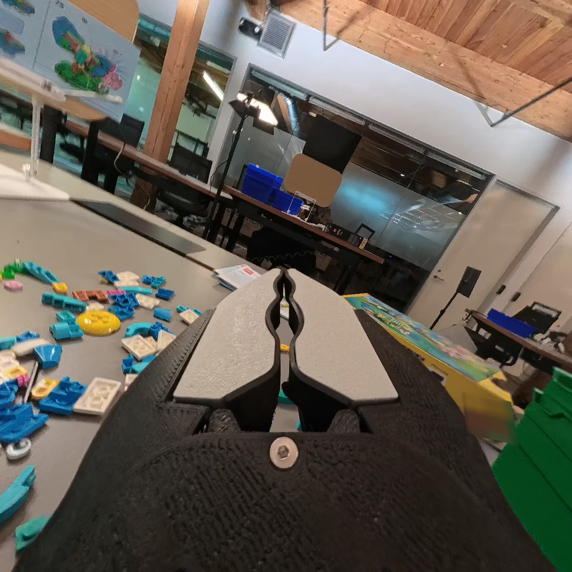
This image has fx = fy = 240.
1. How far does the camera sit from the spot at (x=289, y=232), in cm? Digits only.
167.1
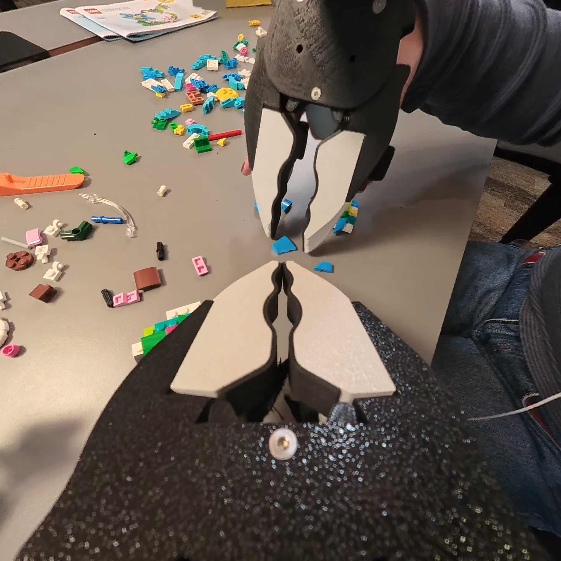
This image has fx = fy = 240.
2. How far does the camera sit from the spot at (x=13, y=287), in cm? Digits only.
17.3
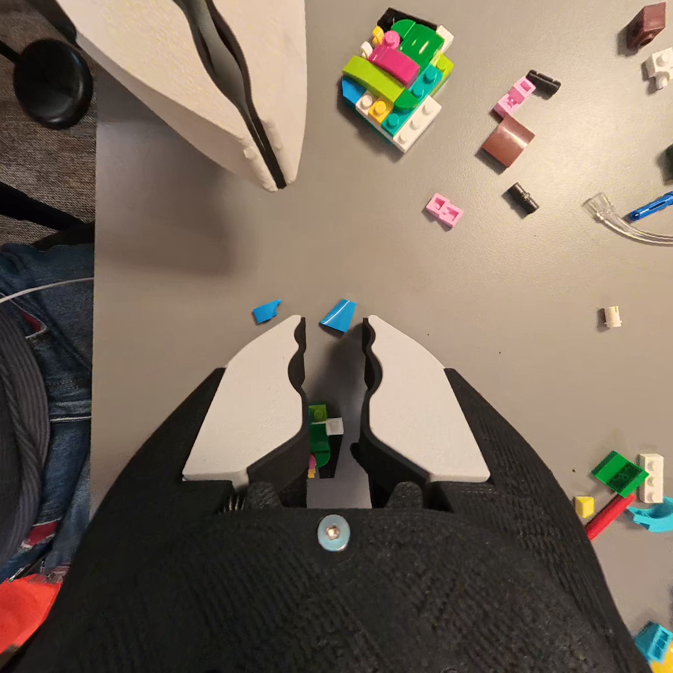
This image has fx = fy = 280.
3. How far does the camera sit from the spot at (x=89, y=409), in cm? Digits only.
29.1
